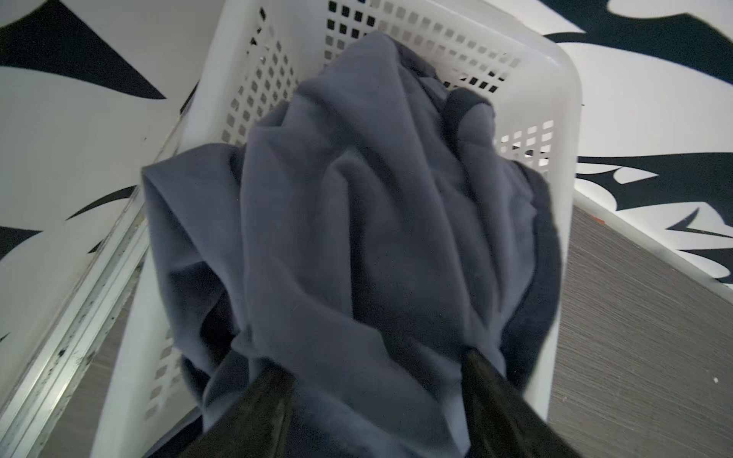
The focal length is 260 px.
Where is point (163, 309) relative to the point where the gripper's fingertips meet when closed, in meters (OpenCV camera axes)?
(-0.106, -0.008, 0.035)

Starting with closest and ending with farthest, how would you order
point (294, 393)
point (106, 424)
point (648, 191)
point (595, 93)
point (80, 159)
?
point (294, 393), point (106, 424), point (80, 159), point (595, 93), point (648, 191)

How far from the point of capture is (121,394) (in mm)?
122

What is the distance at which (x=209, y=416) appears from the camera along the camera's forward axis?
0.101 meters

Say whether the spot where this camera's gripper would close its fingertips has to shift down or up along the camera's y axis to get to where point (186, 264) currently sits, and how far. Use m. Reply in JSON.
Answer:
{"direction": "up", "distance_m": 0.031}

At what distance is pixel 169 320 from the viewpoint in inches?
4.81

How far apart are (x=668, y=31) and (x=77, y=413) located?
53.8 cm

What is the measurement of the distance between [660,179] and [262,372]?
1.457ft

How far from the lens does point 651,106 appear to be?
23.8 cm

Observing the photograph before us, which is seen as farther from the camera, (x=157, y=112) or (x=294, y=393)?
(x=157, y=112)

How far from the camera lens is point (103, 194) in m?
0.243

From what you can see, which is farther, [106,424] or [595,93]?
[595,93]

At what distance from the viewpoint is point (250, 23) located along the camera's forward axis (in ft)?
0.530

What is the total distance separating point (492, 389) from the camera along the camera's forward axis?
0.236 ft

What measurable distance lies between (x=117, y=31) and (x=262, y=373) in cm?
26.2

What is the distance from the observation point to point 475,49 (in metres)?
0.225

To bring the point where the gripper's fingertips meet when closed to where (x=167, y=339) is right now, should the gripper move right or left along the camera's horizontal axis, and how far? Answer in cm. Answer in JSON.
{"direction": "left", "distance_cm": 10.9}

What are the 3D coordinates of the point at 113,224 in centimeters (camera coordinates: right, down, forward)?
(-27.4, 0.5, 26.8)

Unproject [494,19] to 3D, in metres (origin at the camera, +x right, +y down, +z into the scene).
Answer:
(0.099, -0.154, 0.210)

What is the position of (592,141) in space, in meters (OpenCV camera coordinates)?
(0.255, -0.085, 0.298)

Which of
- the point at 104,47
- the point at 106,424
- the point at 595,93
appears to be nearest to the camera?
the point at 106,424

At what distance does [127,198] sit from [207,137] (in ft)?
0.694

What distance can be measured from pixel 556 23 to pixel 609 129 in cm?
13.6

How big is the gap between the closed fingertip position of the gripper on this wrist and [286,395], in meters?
0.030

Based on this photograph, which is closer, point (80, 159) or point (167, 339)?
point (167, 339)

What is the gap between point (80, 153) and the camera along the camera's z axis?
0.681 ft
